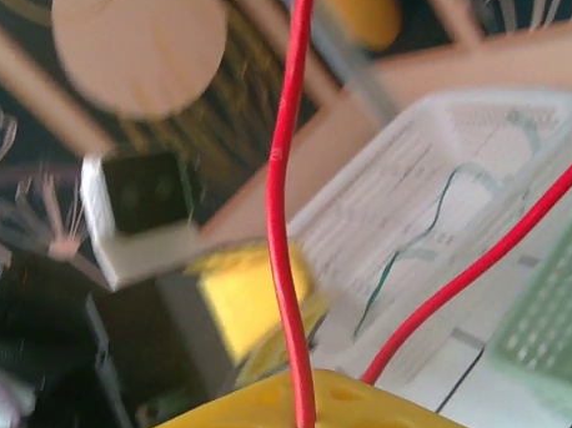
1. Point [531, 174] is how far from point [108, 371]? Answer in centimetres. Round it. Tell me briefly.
Straight-line distance, point [108, 371] to point [531, 174]: 36 centimetres.
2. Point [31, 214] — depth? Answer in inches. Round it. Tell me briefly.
Point [31, 214] lies at roughly 28 inches from the camera.
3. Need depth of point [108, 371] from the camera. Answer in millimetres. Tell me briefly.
Along the camera's viewing axis, point [108, 371] is 203 millimetres out.
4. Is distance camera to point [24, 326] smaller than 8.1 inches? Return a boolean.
false
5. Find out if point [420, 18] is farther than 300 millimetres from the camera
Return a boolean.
true
